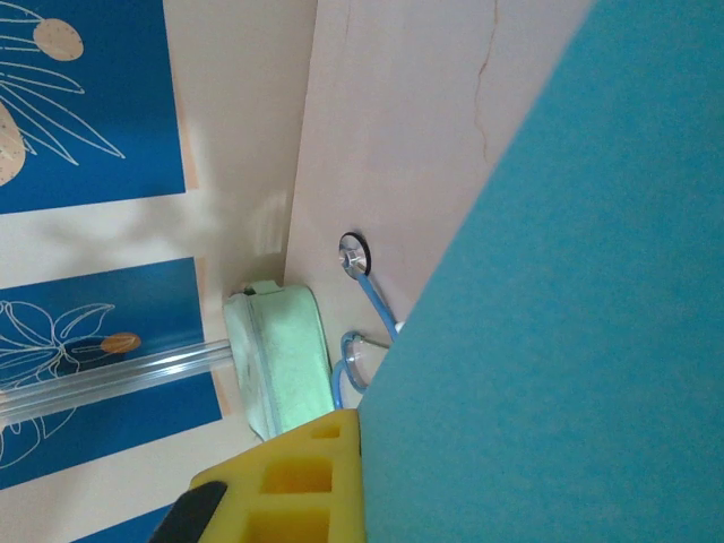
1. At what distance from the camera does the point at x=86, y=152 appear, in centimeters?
Along the camera's viewing axis, the point at x=86, y=152 is 46.9 centimeters out.
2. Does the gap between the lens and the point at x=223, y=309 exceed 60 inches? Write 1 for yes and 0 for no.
0
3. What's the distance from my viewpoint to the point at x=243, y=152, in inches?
Measured from the camera, the point at x=243, y=152 is 21.4 inches away.
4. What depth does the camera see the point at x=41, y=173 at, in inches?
In camera coordinates, the point at x=41, y=173 has a depth of 18.4 inches.
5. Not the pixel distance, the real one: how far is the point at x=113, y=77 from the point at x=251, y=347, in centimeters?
The vector from the point at x=113, y=77 to the point at x=251, y=347 has a length of 32.5 centimeters.
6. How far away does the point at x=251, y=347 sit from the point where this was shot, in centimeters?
From the lens, the point at x=251, y=347 is about 55.1 centimeters away.
